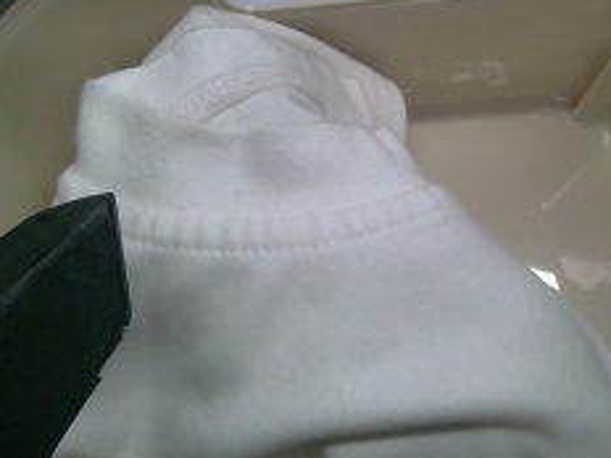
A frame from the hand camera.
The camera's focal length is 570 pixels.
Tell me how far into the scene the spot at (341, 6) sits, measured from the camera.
The camera is 0.162 m from the spot at (341, 6).

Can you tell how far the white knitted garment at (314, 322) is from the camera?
Looks like 0.098 m.

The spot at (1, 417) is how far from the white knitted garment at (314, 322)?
About 0.048 m apart.

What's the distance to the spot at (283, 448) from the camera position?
That's 0.096 m.

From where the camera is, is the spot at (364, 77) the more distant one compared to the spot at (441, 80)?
No

